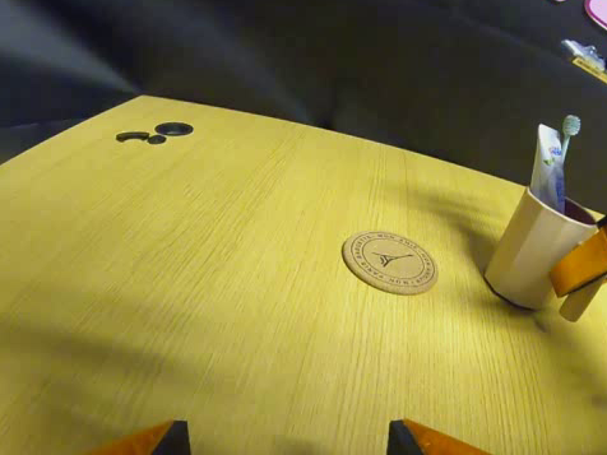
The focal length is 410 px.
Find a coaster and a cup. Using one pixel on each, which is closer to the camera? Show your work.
Coaster: pixel (389, 263), depth ≈ 36.1 cm
Cup: pixel (532, 247), depth ≈ 30.7 cm
Comparison: 30.7 < 36.1
Closer: cup
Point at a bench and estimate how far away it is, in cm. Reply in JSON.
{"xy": [194, 291], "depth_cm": 29.4}
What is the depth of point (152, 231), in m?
0.34
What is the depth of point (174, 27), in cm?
50.9
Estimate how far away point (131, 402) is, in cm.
20.8
